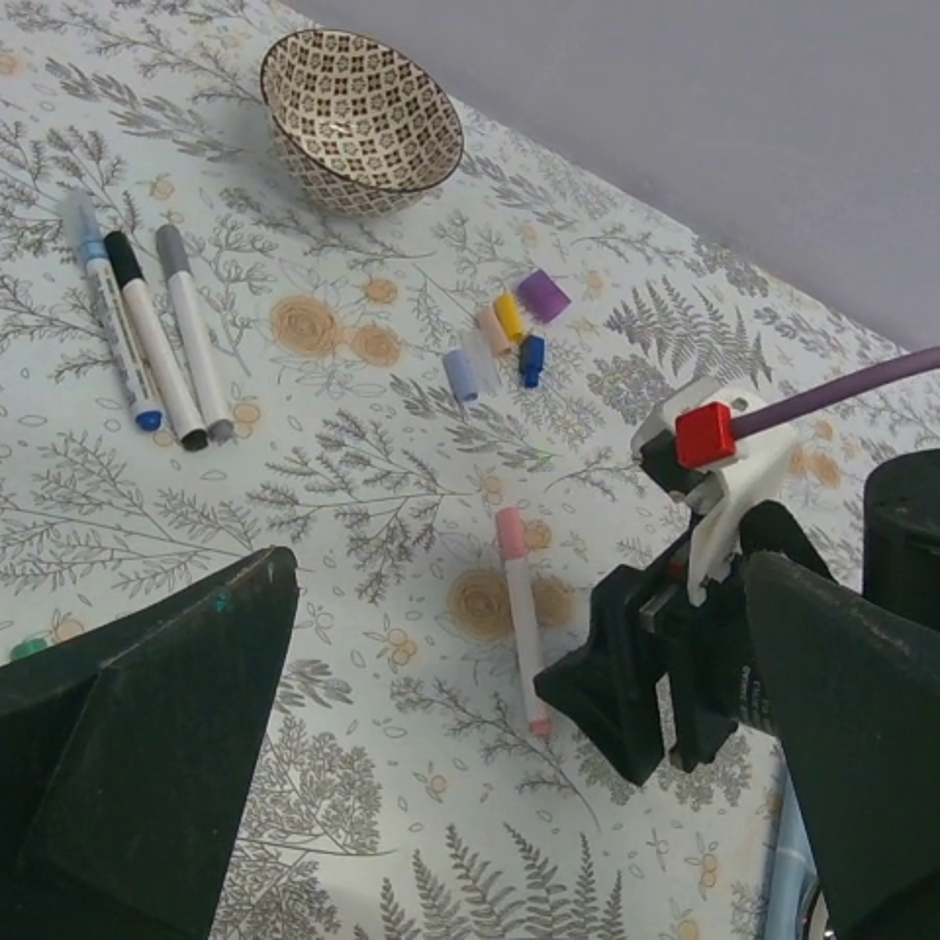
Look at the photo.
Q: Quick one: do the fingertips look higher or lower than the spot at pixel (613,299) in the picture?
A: lower
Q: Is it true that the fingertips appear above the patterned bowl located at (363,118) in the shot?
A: no
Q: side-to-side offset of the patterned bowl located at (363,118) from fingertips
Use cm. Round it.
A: left 10 cm
